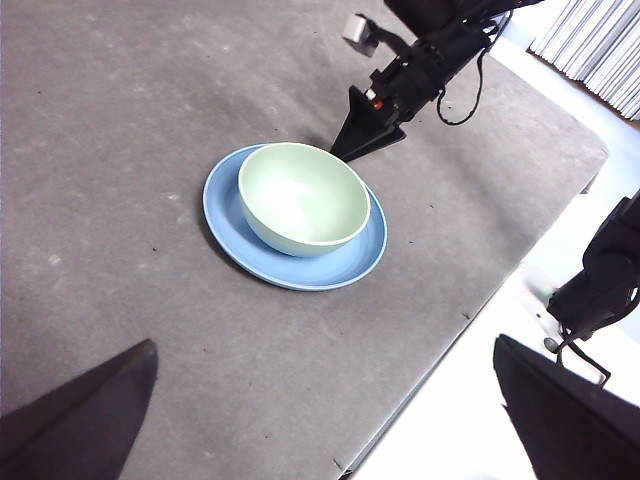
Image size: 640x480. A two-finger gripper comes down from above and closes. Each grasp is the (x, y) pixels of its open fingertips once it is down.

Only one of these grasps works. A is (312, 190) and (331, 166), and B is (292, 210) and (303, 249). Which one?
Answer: A

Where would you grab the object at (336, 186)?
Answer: [[316, 235], [329, 277]]

